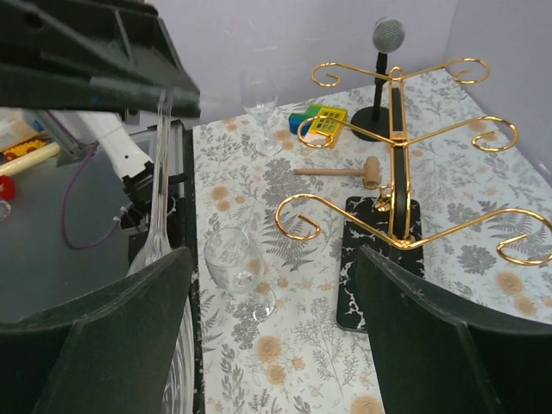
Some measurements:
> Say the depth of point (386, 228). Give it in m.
0.625 m.
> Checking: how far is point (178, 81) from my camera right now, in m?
0.160 m.
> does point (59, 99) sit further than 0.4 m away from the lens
Nope.
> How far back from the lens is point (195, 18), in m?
0.740 m.
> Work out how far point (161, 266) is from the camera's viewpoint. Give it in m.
0.115 m.
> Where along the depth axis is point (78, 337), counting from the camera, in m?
0.065 m.
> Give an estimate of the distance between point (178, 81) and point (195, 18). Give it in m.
0.697 m.
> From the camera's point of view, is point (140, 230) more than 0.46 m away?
Yep.
